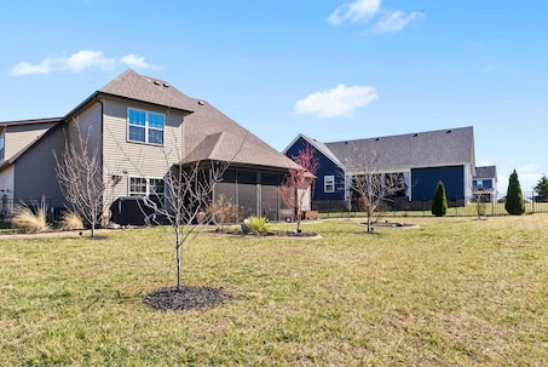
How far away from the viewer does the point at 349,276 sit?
22.9ft

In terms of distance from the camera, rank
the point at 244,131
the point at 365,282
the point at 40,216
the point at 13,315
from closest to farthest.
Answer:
the point at 13,315 < the point at 365,282 < the point at 40,216 < the point at 244,131

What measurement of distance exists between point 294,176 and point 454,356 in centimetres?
1291

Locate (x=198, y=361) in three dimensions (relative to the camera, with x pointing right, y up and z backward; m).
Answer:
(-0.70, -1.66, -3.35)

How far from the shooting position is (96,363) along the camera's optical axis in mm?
3218

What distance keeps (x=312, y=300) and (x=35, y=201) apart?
66.8ft

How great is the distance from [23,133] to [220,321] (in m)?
28.4

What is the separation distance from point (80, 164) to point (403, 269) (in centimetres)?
1544

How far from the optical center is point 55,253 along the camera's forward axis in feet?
29.8

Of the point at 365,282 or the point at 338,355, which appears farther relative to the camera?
the point at 365,282

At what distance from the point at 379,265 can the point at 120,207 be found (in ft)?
40.2

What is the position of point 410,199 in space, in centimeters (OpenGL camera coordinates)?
(1220, -147, -3449)

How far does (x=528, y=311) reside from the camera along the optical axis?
514 cm

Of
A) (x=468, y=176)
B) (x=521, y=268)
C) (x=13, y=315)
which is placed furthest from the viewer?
(x=468, y=176)

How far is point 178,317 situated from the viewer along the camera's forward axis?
4494 mm

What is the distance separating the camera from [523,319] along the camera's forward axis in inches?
191

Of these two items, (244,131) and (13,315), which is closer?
(13,315)

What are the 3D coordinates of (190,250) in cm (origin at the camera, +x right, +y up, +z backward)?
(-227, -180, -983)

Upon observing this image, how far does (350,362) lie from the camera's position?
3.46m

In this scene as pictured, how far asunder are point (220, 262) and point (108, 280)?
2.54m

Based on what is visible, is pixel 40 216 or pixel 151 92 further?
pixel 151 92

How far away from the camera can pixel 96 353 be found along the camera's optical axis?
3.44 metres

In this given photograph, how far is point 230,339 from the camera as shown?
12.7ft
